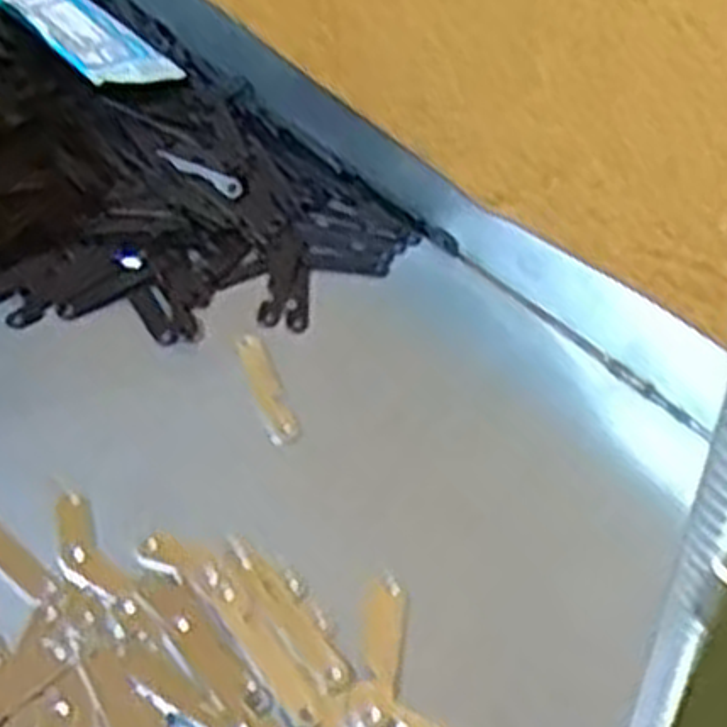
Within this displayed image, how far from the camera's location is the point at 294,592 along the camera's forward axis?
16.55 inches

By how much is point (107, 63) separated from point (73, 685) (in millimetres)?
296

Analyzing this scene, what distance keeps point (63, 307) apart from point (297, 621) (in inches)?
6.53

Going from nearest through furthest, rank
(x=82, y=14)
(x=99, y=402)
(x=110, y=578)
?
(x=110, y=578)
(x=99, y=402)
(x=82, y=14)

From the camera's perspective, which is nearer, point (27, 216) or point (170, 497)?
point (170, 497)

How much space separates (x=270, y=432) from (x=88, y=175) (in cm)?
14.6

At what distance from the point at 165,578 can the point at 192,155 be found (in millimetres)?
212

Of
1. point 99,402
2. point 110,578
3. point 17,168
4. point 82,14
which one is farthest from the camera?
point 82,14

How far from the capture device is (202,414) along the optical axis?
47.2 cm

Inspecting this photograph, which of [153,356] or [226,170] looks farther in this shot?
[226,170]

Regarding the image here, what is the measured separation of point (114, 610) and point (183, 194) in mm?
200

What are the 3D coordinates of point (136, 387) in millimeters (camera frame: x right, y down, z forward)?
(-80, 8, 481)

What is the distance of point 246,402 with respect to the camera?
47.9 cm

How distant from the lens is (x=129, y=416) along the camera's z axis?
47.2 cm

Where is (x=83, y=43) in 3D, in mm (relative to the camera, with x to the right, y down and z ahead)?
(-123, -141, 589)

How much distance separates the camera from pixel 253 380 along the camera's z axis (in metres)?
0.487

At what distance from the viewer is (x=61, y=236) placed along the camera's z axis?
52.2 cm

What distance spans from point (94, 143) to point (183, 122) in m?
0.039

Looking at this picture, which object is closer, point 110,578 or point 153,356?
point 110,578

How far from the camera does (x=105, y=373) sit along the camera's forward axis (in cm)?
48.4

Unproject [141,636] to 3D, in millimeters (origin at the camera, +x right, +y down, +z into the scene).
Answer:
(-64, 79, 401)

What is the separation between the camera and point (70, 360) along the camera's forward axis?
1.607ft

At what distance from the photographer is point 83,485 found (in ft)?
1.463
